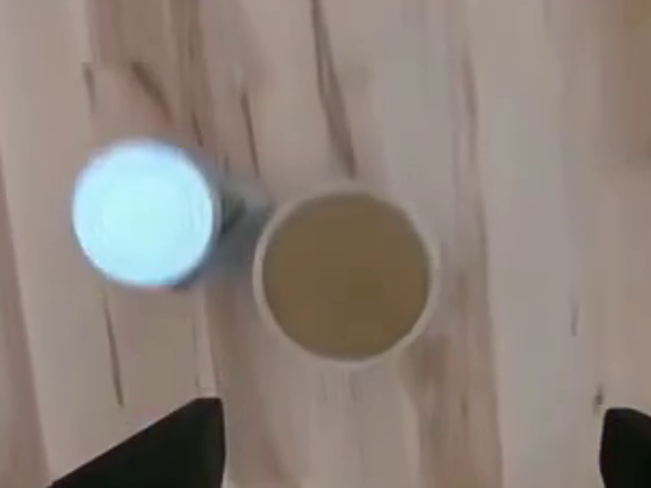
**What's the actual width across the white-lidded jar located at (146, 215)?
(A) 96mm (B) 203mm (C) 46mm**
(C) 46mm

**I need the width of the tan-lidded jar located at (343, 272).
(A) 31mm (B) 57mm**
(B) 57mm

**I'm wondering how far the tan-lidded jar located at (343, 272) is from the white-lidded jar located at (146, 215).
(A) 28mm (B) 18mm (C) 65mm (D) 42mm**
(C) 65mm

